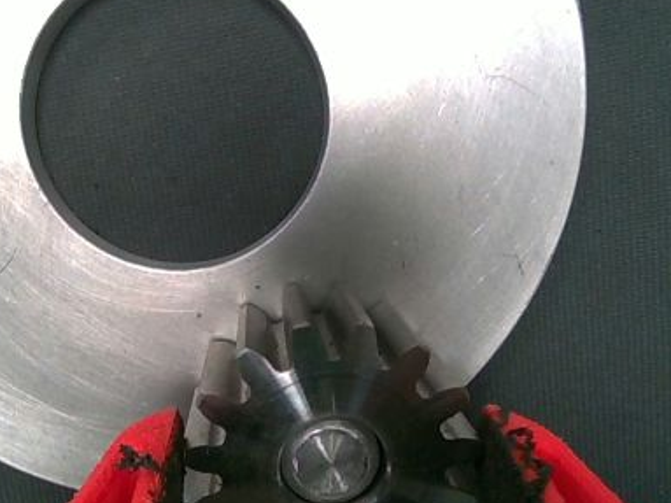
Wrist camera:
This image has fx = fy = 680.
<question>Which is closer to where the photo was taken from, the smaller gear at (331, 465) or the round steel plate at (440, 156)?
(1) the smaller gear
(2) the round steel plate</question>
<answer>(1) the smaller gear</answer>
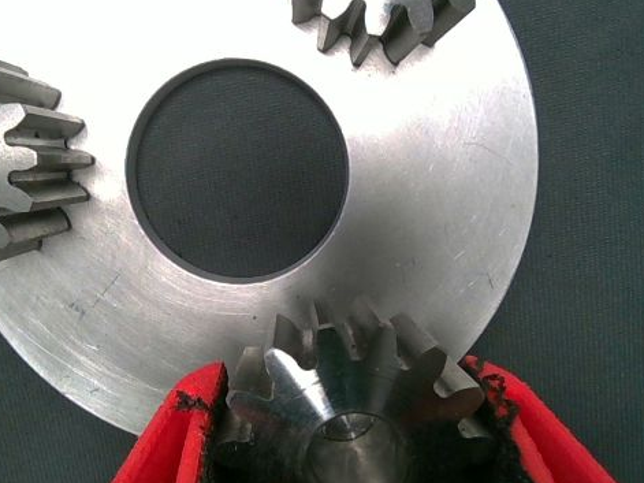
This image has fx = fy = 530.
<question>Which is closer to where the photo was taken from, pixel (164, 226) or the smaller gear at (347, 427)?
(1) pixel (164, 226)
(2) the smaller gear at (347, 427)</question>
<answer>(2) the smaller gear at (347, 427)</answer>
